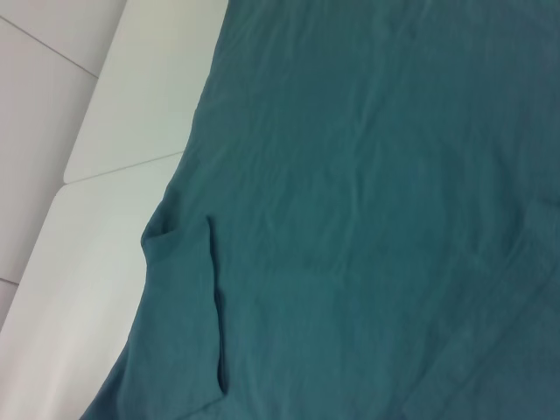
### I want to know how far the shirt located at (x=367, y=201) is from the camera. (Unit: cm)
Roughly 40.4 centimetres.

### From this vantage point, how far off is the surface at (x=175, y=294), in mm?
516 millimetres, roughly.

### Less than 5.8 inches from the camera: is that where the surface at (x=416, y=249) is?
nope

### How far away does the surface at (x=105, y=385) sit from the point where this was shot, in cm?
Depth: 51.6 centimetres.

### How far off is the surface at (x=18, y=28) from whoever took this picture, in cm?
About 86.1 centimetres.

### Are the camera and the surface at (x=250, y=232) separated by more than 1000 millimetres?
nope

